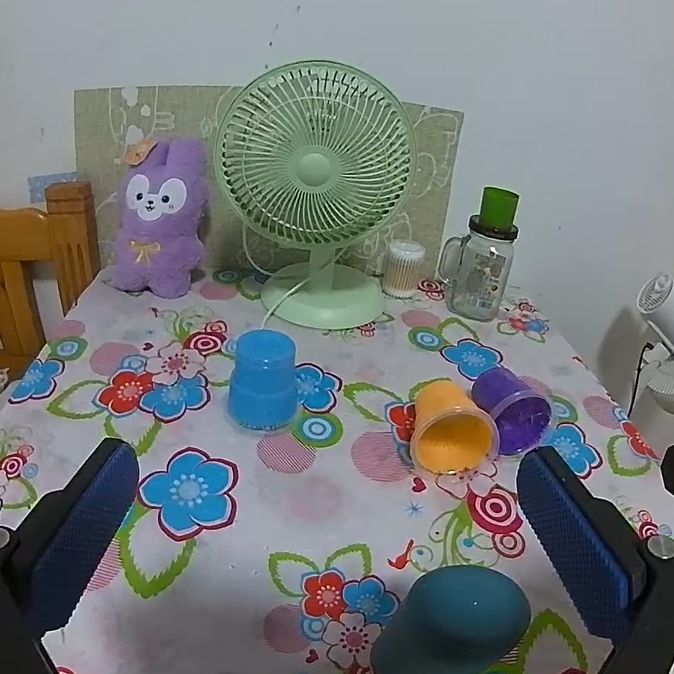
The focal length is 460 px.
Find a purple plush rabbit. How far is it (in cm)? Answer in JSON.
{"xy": [164, 216], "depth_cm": 58.5}
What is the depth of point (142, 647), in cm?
22.0
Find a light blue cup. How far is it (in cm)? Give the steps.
Pixel: (262, 380)
Edges: (259, 430), (271, 330)
Span in pixels = √((271 − 259)² + (430 − 330)²) = 101 px
Physical span ≈ 9.3 cm
Depth = focal length × physical span / span in pixels = 460 × 9.3 / 101 = 42.4 cm
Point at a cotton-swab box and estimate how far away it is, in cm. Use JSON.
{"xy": [405, 268], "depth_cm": 67.1}
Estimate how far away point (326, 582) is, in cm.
28.5
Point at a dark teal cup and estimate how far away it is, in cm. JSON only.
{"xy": [450, 629], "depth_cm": 16.3}
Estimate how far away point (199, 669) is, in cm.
21.5
